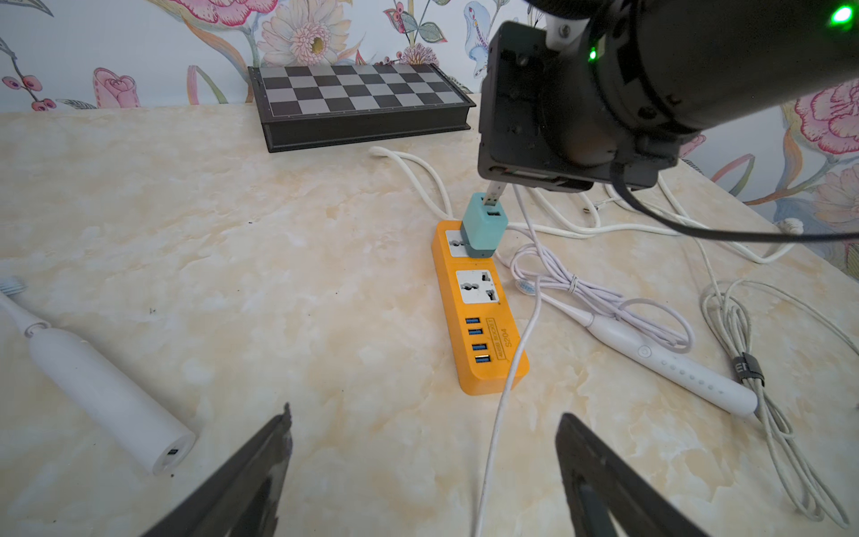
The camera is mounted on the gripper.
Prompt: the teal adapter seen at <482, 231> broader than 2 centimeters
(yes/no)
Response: Yes.

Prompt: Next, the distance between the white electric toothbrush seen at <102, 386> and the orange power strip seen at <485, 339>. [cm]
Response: Around 25.6 centimeters.

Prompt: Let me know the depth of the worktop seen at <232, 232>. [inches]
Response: 12.0 inches or so.

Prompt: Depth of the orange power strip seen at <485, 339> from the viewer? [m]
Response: I'd say 0.238 meters.

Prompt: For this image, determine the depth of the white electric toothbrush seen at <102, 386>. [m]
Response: I'd say 0.189 meters.

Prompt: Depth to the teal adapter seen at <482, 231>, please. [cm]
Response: It's about 26.5 centimeters away.

